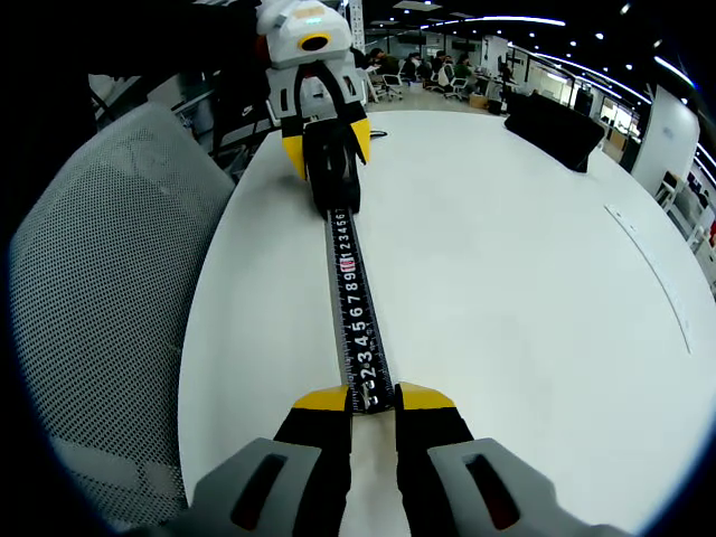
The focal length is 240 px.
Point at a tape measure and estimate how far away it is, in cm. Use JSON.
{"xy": [354, 312], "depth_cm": 14.8}
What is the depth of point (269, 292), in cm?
17.5
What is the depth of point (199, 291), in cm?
18.0
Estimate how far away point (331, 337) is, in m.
0.15
